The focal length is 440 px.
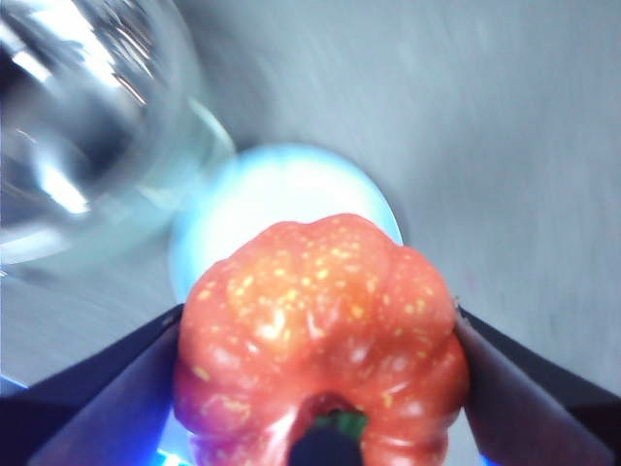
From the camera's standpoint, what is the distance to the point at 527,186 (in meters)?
0.44

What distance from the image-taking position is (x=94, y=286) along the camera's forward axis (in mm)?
390

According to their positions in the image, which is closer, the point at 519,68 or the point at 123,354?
the point at 123,354

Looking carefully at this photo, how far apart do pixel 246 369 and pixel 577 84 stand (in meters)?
0.50

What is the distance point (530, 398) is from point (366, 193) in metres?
0.32

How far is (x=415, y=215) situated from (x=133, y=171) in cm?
25.9

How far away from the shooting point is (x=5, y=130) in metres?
0.39

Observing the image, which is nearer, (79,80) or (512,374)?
(512,374)

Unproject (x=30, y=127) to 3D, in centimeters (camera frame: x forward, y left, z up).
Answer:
(39.0, 25.5, 9.2)

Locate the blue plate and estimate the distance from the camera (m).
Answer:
[282, 194], 0.413 m

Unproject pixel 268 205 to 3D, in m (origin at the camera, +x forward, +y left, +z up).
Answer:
(0.411, 0.047, 0.025)

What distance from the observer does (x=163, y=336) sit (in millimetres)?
108

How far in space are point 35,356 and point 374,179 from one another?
34.0cm

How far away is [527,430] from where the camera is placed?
91mm

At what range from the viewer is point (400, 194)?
42.9cm

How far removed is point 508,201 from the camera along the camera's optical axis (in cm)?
43.9

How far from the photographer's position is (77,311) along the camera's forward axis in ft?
1.26

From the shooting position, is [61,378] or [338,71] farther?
[338,71]

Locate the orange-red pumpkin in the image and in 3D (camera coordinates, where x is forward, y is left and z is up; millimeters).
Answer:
[320, 331], at (96, -1, -22)
